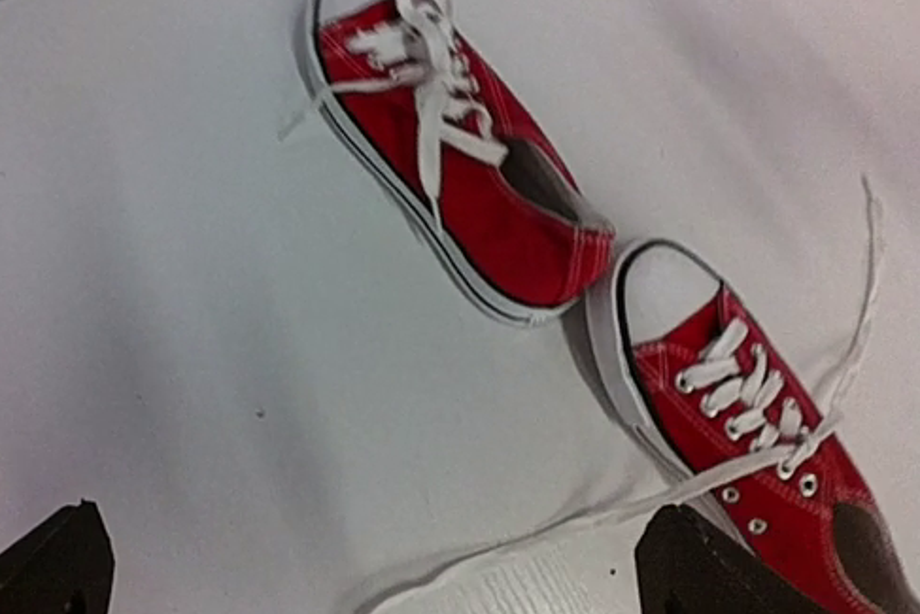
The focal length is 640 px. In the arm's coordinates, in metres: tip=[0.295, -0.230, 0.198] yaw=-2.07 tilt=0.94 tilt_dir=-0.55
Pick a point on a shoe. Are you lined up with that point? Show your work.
Shoe: at (401, 85)
Spot straight below the gripper: (355, 544)
Offset right in the picture ≈ 0.021 m
Offset up in the picture ≈ 0.223 m
Picture right, in the arm's axes = (cos(yaw), sin(yaw)) = (cos(-2.07), sin(-2.07)) = (-0.479, -0.878)
Picture up, in the arm's axes = (-sin(yaw), cos(yaw)) = (0.878, -0.479)
Move = offset right × picture right + offset up × picture up = 0.021 × (-0.479, -0.878) + 0.223 × (0.878, -0.479) = (0.186, -0.125) m
Target = tip + move = (0.295, -0.230) + (0.186, -0.125) = (0.481, -0.355) m
Length of the move = √(0.186² + (-0.125)²) = 0.224 m
Lined up (within 0.02 m)? 0.224 ≥ 0.02, so no
